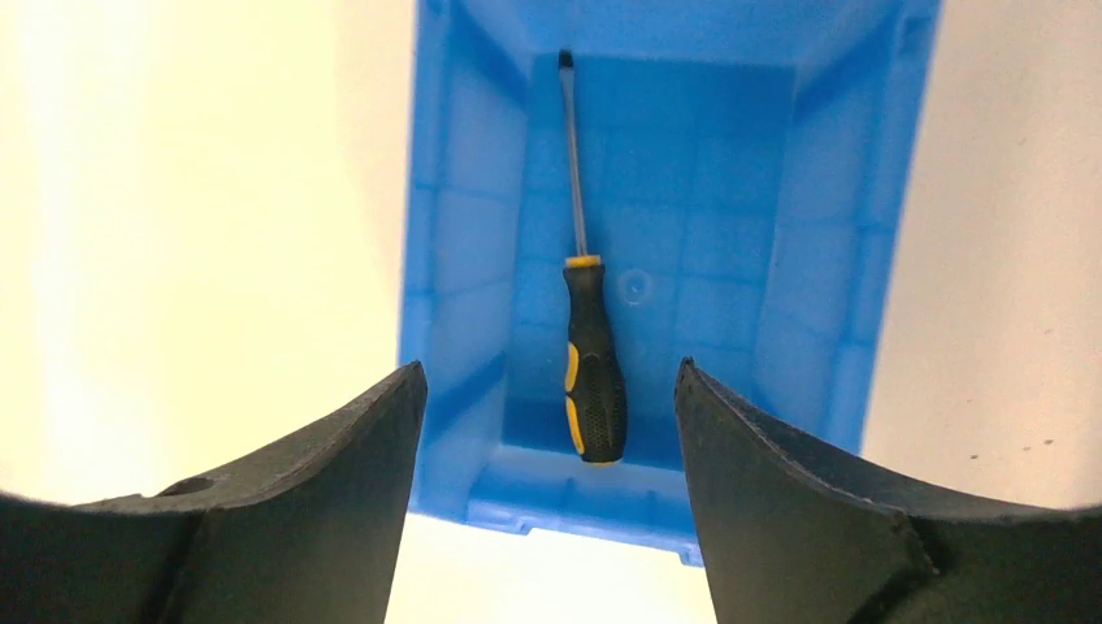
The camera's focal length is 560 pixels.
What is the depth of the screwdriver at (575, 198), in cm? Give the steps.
Real size ~ 19.8 cm
Opposite edges: (561, 51), (602, 462)
Size in the image = sqrt((602 - 561)**2 + (462 - 51)**2) = 413 px
Distance from the camera = focal length * real size / size in the image = 560 * 19.8 / 413 = 26.8 cm
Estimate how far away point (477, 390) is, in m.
0.254
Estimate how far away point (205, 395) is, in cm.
33.5
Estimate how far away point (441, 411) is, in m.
0.215
